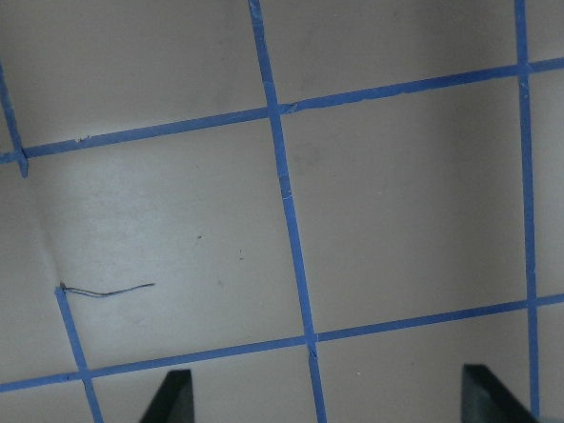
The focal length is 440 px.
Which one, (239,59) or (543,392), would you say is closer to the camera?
(239,59)

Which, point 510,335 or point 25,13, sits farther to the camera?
point 510,335

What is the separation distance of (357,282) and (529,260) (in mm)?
182

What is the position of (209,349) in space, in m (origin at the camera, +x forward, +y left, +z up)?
(0.478, 0.079, -0.149)

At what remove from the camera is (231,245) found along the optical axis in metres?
0.45

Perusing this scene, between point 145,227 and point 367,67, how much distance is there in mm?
268

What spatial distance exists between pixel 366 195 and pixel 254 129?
0.422 feet

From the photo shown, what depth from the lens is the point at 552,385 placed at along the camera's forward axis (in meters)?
0.49

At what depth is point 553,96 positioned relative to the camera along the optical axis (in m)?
0.42

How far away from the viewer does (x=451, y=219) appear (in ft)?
1.46

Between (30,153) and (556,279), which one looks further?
(556,279)

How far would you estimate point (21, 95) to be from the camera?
1.377 feet

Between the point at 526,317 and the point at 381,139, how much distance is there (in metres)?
0.26

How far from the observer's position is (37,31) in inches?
16.03

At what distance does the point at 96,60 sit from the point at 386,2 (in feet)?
0.89

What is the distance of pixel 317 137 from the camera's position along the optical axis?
428mm

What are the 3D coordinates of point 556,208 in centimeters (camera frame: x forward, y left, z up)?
(44.3, -28.2, 0.3)

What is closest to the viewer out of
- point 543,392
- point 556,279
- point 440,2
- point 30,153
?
point 440,2

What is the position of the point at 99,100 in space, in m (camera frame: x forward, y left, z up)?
(0.420, 0.172, 0.105)

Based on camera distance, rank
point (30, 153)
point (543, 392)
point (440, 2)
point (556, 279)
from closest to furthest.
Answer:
point (440, 2)
point (30, 153)
point (556, 279)
point (543, 392)

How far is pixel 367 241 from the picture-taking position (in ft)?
1.48

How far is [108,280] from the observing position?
0.46m

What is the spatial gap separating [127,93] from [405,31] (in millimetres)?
266
